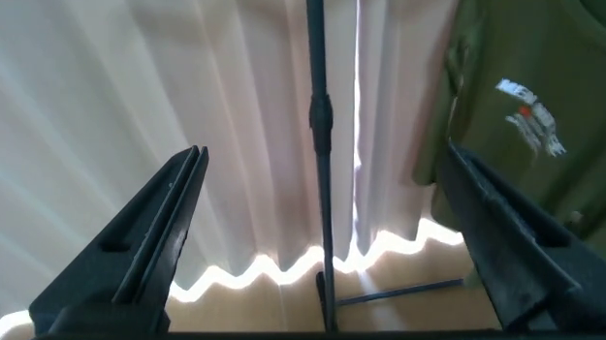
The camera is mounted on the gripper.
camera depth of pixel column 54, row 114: 57.4 cm
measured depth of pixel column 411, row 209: 96.1 cm
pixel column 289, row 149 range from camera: 73.1 cm
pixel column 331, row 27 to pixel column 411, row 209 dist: 62.2 cm
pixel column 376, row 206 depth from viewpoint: 90.6 cm
